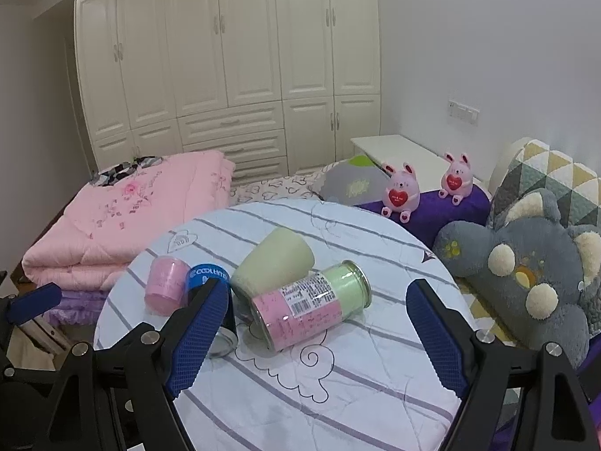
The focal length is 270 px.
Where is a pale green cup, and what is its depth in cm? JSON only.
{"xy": [274, 264], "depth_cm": 32.4}
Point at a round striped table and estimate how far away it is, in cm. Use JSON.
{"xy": [321, 394], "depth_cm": 22.6}
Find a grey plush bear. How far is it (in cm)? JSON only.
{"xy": [536, 271], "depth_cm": 49.5}
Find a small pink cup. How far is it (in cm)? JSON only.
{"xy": [167, 284], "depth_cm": 30.3}
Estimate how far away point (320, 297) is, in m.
0.272
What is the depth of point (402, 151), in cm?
148.4
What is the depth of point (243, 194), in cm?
148.9
